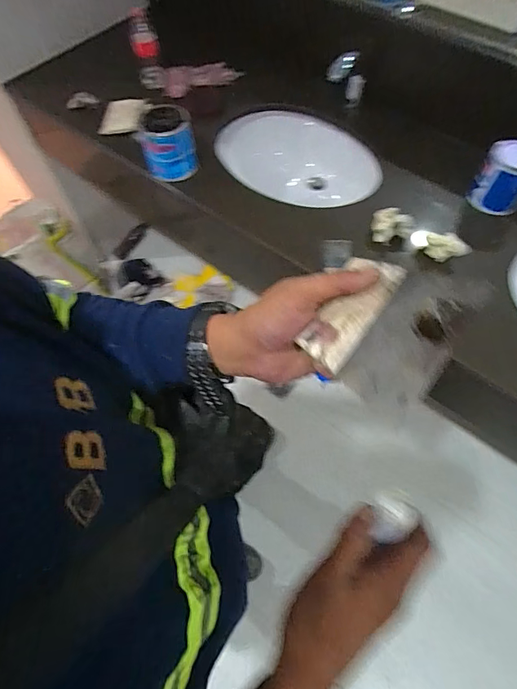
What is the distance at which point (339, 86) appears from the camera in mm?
1052

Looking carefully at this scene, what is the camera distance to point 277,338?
0.991 feet

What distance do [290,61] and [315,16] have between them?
5.05 inches

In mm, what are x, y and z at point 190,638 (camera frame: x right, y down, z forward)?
(-47, 209, 310)

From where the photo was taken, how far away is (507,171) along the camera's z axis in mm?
801

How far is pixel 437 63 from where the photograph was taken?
0.923 m

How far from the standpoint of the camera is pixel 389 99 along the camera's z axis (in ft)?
3.367

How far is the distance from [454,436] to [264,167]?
3.947ft

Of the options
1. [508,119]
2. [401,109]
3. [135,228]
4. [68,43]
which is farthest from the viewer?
[135,228]

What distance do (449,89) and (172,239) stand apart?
4.245ft

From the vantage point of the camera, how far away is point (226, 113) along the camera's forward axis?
1.078 meters

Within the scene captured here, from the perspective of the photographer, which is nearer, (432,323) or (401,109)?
(432,323)

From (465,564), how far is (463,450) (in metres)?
0.380

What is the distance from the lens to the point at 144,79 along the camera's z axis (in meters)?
1.069

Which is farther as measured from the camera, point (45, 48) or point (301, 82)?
point (45, 48)

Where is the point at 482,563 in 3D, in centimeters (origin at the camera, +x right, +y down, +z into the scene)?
(78.0, 74.2, 141.1)

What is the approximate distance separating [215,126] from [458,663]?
1770 millimetres

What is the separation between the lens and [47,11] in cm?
112.7

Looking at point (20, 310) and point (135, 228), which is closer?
point (20, 310)

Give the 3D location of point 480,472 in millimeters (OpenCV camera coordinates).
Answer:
(826, 458, 1485)

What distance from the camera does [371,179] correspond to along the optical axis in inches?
45.95

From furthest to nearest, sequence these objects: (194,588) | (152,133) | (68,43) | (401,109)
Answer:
(68,43) → (401,109) → (152,133) → (194,588)

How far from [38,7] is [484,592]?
7.493ft
